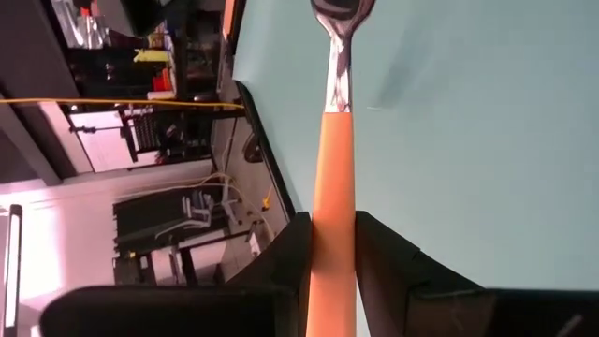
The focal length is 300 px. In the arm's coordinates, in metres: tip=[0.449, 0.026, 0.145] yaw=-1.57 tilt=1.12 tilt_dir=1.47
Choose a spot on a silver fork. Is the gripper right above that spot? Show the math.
Silver fork: at (335, 141)
Spot straight below the gripper: (556, 175)
Gap right in the picture ≈ 0.002 m
Gap up in the picture ≈ 0.030 m
Picture right, in the arm's axes = (cos(yaw), sin(yaw)) = (cos(-1.57), sin(-1.57)) = (0.001, -1.000)
Picture up, in the arm's axes = (-sin(yaw), cos(yaw)) = (1.000, 0.001)
Move = gap right * picture right + gap up * picture up = 0.002 * (0.001, -1.000) + 0.030 * (1.000, 0.001) = (0.030, -0.002) m
New position = tip + move = (0.449, 0.026) + (0.030, -0.002) = (0.479, 0.024) m
Distance to move = sqrt(0.030^2 + (-0.002)^2) = 0.030 m
Lined up (within 0.02 m)? 0.030 >= 0.02, so no
